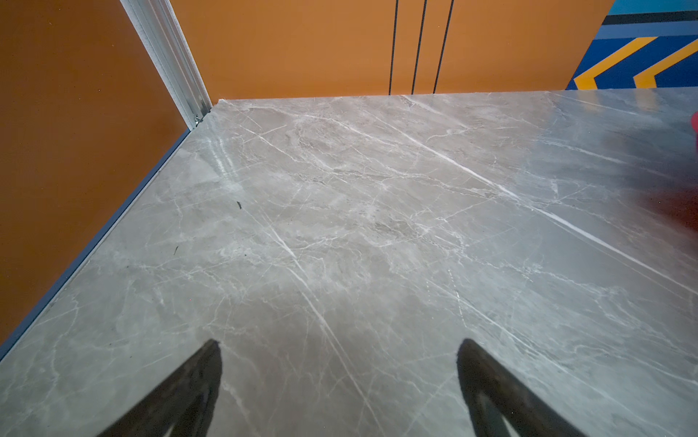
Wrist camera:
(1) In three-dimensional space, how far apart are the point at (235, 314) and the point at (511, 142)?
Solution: 33.6 cm
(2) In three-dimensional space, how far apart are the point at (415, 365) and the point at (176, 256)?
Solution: 20.9 cm
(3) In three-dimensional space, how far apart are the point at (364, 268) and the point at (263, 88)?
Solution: 36.6 cm
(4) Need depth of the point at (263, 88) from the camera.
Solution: 42.4 cm
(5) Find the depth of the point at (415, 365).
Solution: 15.2 cm
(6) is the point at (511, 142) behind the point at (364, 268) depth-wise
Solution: Yes
